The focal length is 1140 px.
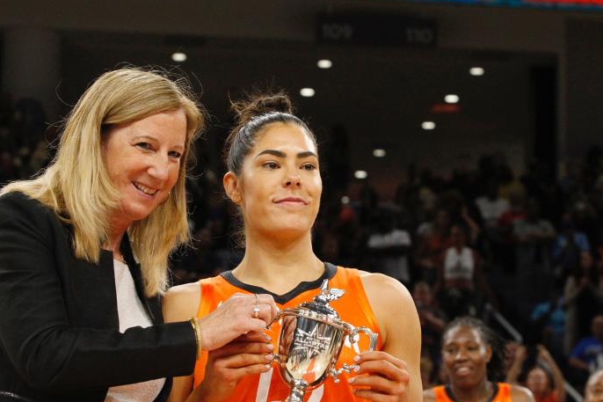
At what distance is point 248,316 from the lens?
2.34 m

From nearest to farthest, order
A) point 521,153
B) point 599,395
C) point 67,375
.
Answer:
point 67,375 → point 599,395 → point 521,153

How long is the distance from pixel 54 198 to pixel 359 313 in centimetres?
82

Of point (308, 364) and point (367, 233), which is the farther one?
point (367, 233)

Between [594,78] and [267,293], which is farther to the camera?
[594,78]

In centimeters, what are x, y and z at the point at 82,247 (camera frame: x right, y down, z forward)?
(-47, 10, 243)

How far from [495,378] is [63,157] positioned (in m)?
4.63

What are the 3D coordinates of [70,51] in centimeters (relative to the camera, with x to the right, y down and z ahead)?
(-342, -221, 1687)

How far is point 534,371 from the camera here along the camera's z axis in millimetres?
8877

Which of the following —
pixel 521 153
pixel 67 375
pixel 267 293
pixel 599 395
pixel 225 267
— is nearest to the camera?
pixel 67 375

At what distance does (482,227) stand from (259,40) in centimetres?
431

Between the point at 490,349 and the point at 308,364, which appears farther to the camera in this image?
the point at 490,349

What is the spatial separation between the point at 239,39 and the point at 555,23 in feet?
15.5

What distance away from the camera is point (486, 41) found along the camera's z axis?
1657 centimetres

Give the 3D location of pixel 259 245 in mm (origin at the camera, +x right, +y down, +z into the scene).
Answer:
(-109, 117, 2956)

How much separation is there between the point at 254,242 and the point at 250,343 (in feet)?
1.96

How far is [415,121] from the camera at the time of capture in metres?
20.8

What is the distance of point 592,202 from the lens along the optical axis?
1509 centimetres

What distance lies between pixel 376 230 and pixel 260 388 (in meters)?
10.9

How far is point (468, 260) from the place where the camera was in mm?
12158

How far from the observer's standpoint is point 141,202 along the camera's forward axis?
255cm

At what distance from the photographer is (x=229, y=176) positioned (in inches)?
121

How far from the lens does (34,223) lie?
237 cm
